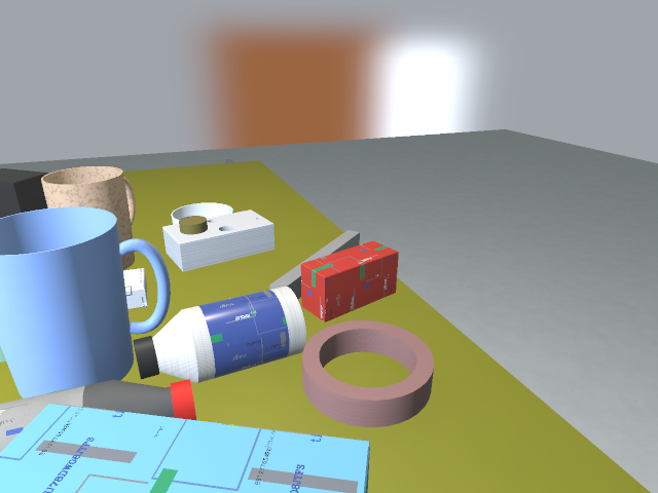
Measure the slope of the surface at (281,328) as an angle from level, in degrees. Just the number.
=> 65
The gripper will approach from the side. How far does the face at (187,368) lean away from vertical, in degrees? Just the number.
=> 5
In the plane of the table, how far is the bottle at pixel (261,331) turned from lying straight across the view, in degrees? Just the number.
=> 27
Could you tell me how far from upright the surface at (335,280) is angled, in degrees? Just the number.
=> 1
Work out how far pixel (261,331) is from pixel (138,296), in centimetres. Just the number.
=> 17.8
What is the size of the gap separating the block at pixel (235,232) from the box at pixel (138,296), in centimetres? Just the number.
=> 4.5
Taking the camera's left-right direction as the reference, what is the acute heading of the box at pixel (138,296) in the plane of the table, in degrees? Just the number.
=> 70
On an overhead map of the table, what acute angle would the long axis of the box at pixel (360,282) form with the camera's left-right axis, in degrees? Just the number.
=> 39
